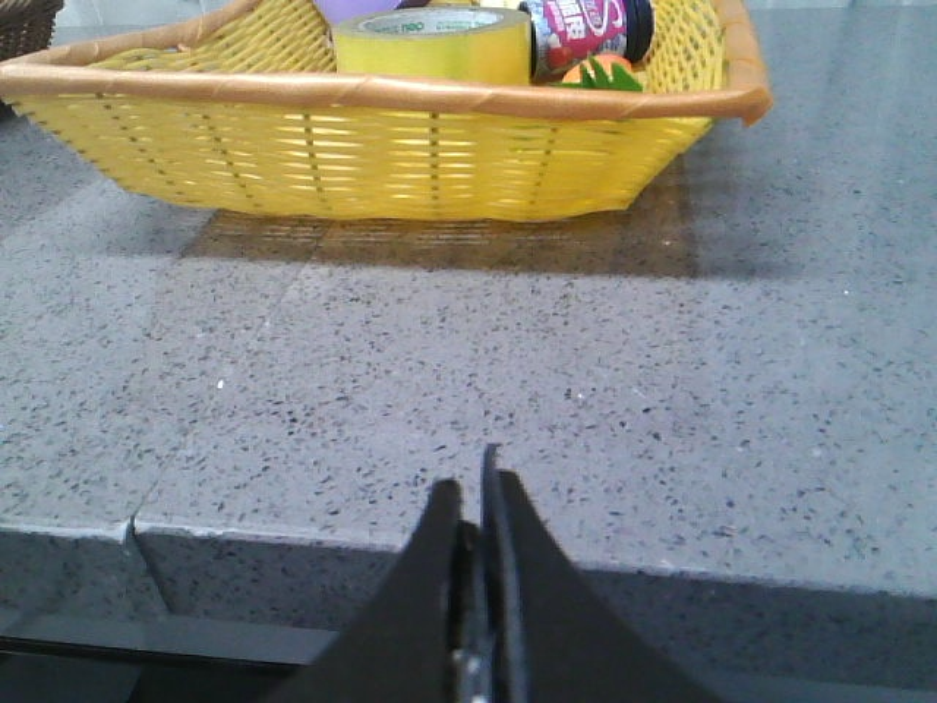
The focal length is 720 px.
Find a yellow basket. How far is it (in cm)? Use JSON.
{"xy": [368, 139], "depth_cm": 26.5}
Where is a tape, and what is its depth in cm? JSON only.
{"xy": [432, 44], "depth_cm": 36.4}
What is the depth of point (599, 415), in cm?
21.6
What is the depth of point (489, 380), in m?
0.232
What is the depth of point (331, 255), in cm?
30.9
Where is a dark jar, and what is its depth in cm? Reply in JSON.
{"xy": [586, 30], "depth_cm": 44.9}
